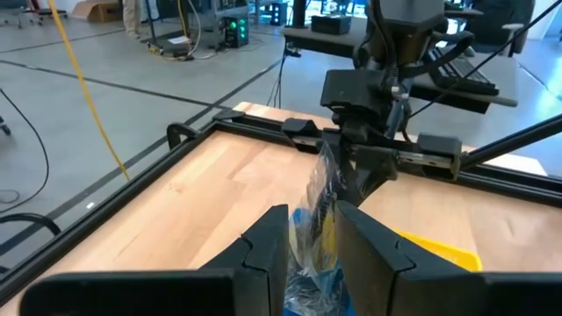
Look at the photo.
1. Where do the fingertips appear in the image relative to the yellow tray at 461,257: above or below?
above
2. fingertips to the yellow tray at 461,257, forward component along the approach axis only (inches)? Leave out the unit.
7.2
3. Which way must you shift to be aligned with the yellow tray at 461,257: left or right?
right
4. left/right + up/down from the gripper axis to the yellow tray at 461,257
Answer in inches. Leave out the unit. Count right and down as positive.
(8.0, 6.7)
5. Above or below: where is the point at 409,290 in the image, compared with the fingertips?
below
